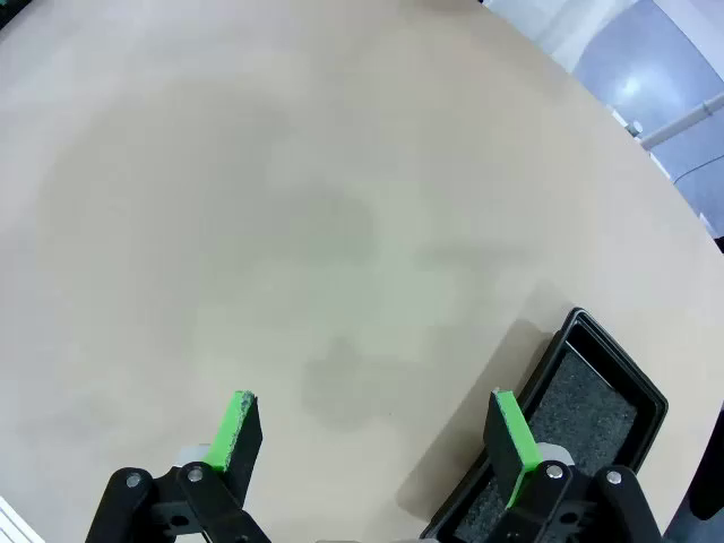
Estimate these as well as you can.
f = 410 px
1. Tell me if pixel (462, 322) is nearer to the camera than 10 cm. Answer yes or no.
no
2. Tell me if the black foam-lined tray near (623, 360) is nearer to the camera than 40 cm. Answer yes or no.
yes
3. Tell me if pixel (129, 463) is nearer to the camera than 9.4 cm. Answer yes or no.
no
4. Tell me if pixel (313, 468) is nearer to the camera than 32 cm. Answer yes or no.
yes
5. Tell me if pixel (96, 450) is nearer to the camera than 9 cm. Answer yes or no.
no
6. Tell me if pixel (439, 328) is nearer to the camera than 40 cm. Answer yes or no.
yes
